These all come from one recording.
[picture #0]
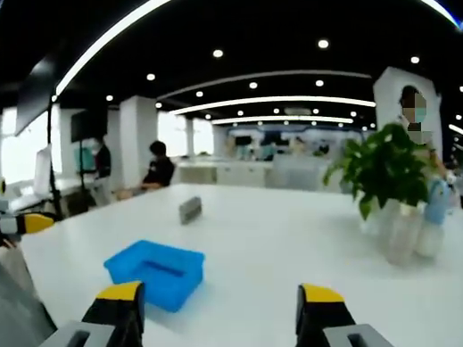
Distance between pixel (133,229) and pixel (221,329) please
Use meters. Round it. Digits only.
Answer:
0.5
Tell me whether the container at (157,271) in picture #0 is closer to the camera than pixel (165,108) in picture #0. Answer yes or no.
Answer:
yes
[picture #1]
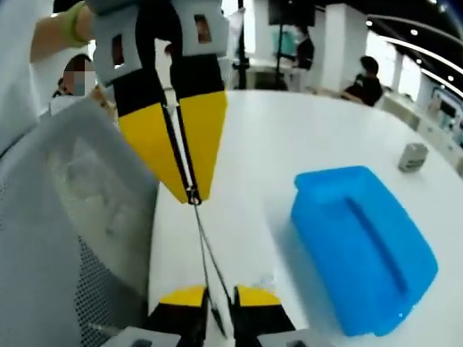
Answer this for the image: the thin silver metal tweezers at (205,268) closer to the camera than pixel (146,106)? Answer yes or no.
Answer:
no
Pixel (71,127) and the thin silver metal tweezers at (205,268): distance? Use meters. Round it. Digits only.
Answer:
0.2
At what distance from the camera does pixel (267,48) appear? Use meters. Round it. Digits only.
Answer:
3.3
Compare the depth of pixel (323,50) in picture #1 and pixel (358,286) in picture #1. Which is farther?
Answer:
pixel (323,50) in picture #1
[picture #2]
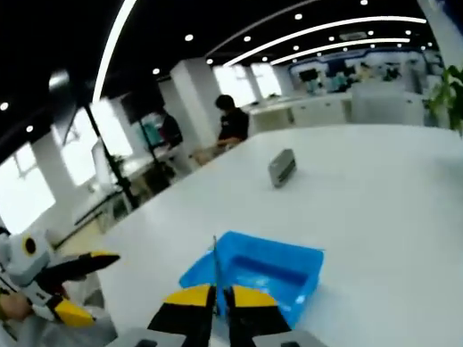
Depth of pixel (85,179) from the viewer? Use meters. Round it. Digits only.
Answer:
3.0
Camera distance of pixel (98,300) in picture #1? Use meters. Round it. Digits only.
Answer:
0.1
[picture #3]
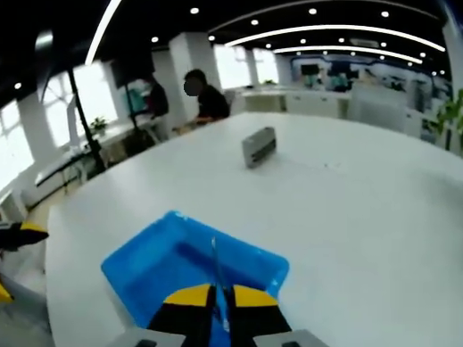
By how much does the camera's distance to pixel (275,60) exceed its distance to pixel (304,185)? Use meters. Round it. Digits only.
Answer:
5.4
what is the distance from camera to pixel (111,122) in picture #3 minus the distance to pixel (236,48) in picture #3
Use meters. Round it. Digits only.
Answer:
-1.5
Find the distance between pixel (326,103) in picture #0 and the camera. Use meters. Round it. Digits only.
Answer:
4.7
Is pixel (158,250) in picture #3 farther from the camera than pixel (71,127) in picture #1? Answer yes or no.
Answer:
yes
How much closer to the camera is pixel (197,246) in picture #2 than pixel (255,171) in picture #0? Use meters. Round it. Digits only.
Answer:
2.4
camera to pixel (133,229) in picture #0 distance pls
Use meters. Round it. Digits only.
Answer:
0.5
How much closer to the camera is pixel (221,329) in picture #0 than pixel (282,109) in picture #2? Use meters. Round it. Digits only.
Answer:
2.8
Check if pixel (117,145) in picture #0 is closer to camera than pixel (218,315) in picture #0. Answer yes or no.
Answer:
no
